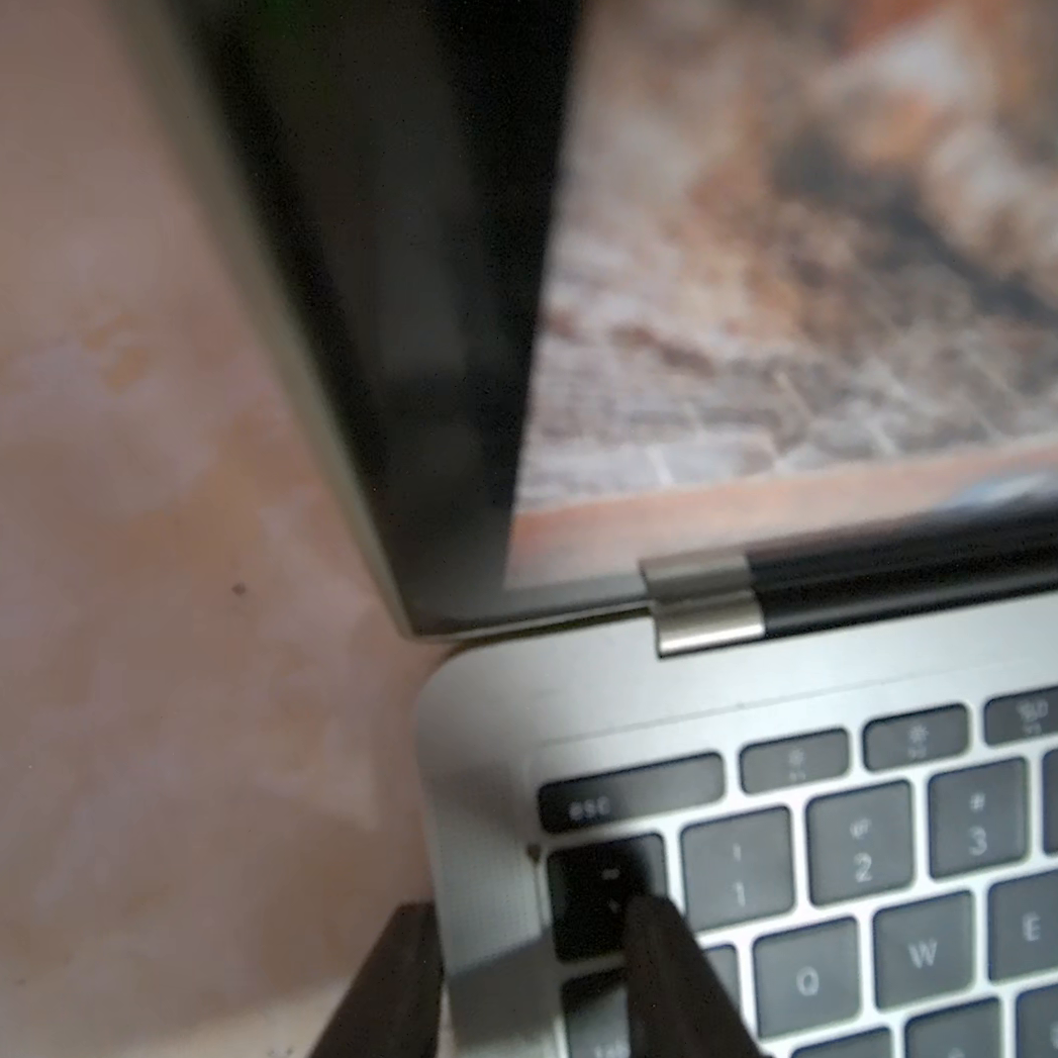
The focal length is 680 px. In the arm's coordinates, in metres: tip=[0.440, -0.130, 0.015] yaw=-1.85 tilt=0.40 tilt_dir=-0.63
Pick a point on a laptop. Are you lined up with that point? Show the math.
Laptop: at (1003, 723)
Where the gripper would land: (526, 943)
Gap right in the picture ≈ 0.067 m
Gap up in the picture ≈ 0.028 m
Picture right, in the arm's axes = (cos(yaw), sin(yaw)) = (cos(-1.85), sin(-1.85)) = (-0.276, -0.961)
Picture up, in the arm's axes = (-sin(yaw), cos(yaw)) = (0.961, -0.276)
Move = gap right · picture right + gap up · picture up = 0.067 · (-0.276, -0.961) + 0.028 · (0.961, -0.276) = (0.008, -0.072) m
Goal = tip + move = (0.440, -0.130) + (0.008, -0.072) = (0.448, -0.202) m
Length of the move = √(0.008² + (-0.072)²) = 0.072 m
Lined up (within 0.02 m)? 0.072 ≥ 0.02, so no
